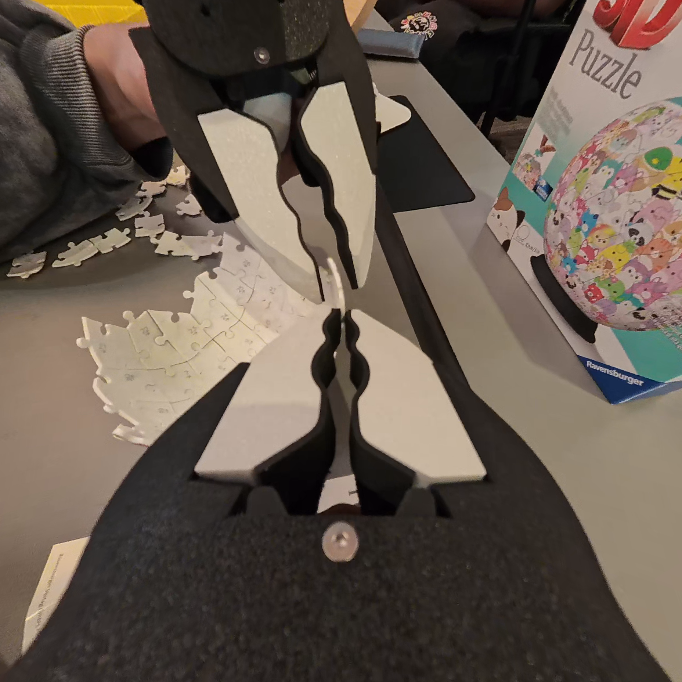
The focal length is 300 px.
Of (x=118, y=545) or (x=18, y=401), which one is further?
(x=18, y=401)

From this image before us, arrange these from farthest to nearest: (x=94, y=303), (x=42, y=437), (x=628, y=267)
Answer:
(x=94, y=303) → (x=42, y=437) → (x=628, y=267)

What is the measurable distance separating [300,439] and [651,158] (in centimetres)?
22.1

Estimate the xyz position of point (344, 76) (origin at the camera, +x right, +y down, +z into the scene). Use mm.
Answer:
(1, -120, 133)

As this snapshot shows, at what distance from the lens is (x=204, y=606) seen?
43 millimetres

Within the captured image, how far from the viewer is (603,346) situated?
7.72 inches

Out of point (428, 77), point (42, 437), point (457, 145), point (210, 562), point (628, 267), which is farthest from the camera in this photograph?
point (428, 77)

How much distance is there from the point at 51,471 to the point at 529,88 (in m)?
1.399

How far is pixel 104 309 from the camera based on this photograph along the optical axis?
0.250m

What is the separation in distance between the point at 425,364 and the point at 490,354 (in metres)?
0.153

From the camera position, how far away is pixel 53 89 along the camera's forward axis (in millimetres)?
187

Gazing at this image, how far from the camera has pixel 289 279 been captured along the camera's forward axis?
0.484 ft

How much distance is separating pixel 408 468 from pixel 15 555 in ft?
0.781

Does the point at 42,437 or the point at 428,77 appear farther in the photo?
the point at 428,77

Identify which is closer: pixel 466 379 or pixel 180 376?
pixel 180 376

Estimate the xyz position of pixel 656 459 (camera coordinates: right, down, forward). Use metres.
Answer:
(0.196, 0.073, 0.182)

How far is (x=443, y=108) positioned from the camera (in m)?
0.410

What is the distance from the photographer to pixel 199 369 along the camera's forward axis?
0.189m

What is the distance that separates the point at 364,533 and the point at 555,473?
0.616 feet

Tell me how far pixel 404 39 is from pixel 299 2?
0.566 m

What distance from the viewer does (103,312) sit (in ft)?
0.816

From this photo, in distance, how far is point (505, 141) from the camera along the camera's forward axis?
5.145ft

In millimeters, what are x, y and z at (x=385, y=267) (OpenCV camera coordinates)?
(40, -67, 267)
